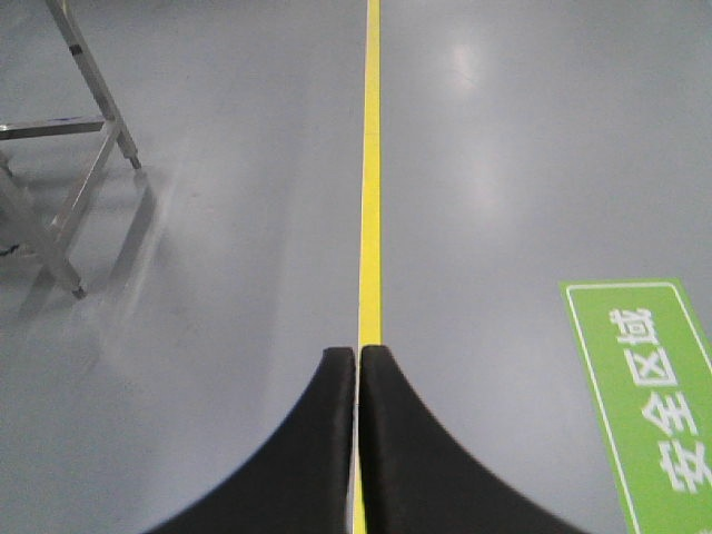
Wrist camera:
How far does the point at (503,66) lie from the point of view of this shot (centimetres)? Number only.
215.4

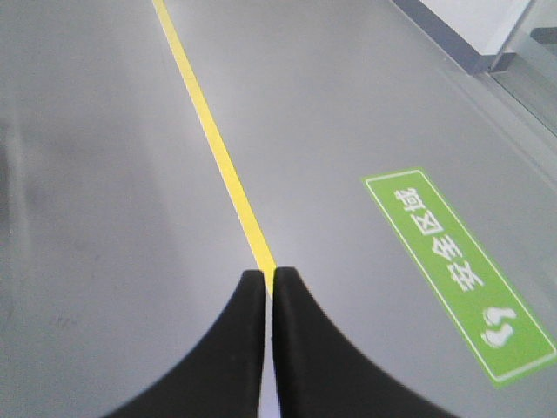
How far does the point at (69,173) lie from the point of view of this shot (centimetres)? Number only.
125.5

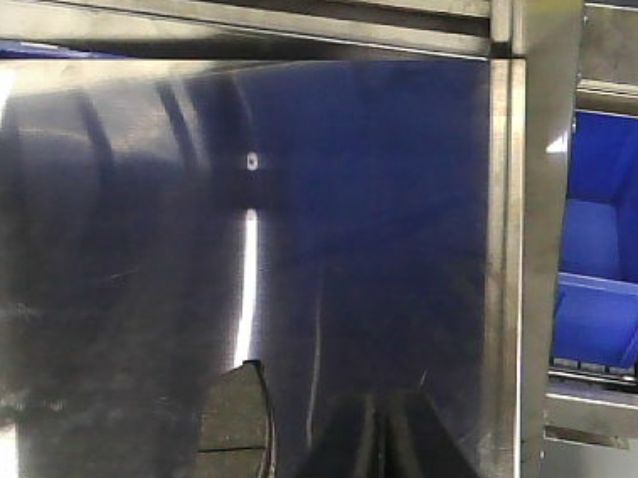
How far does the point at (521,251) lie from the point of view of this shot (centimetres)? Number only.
47.3

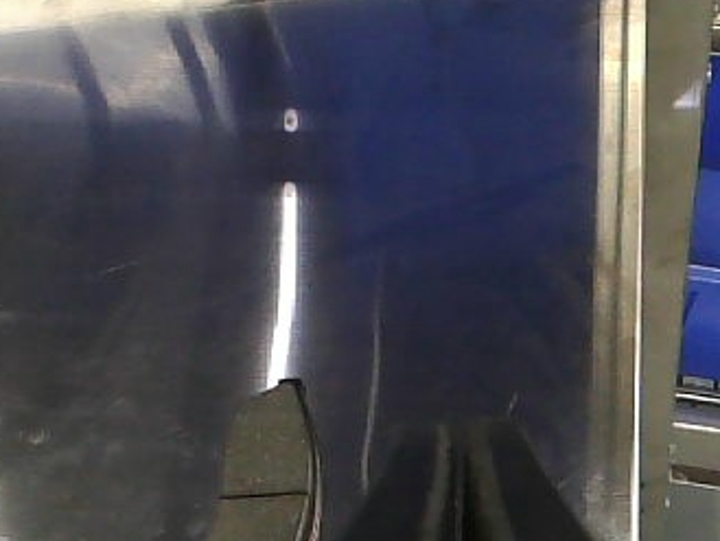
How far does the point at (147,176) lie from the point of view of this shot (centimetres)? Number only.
54.6

